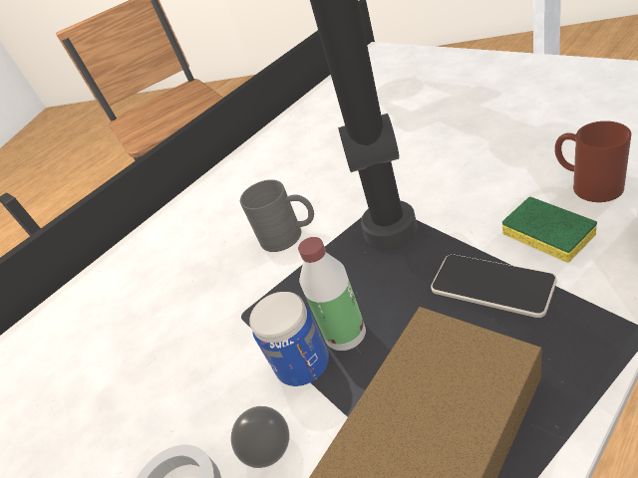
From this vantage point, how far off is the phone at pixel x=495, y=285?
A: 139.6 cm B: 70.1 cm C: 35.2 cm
B
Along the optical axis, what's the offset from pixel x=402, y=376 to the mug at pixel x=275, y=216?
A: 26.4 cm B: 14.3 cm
A
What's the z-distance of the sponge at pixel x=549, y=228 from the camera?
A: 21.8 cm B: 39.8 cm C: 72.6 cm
C
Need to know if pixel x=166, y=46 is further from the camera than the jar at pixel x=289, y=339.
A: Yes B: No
A
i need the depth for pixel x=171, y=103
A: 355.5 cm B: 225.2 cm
B
